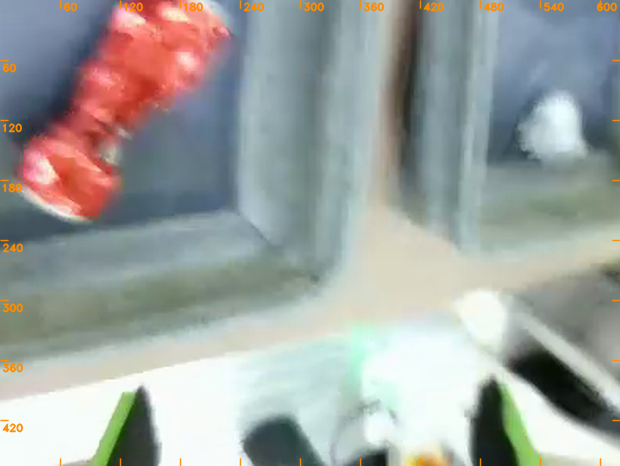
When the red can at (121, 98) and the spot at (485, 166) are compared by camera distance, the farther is the spot at (485, 166).
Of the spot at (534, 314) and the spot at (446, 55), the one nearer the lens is the spot at (446, 55).
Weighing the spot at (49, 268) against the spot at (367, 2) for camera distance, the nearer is the spot at (367, 2).
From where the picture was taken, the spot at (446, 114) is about 33.8 centimetres away.
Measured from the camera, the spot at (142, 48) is 25.1 centimetres away.
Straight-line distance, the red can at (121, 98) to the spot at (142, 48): 2.6 centimetres.
